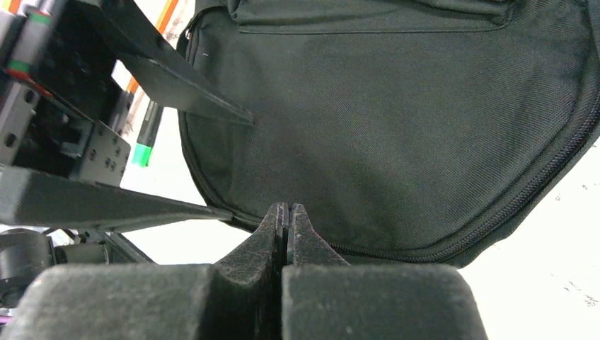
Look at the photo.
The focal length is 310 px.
Locate the bag with one point.
x=396, y=127
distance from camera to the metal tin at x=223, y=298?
not in this picture
Taking depth into account, what's the distance between point x=552, y=49 and point x=63, y=89?
roughly 10.4 inches
